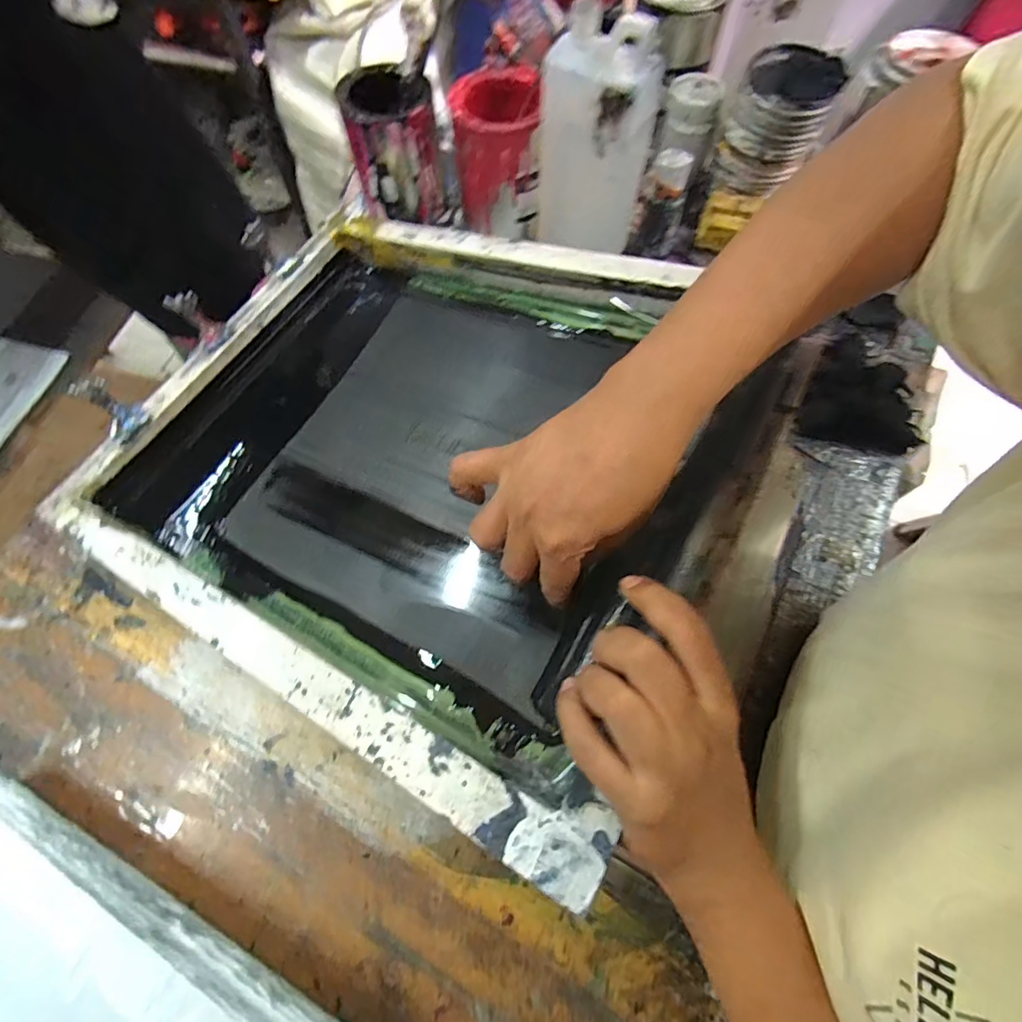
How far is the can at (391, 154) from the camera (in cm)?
59.1
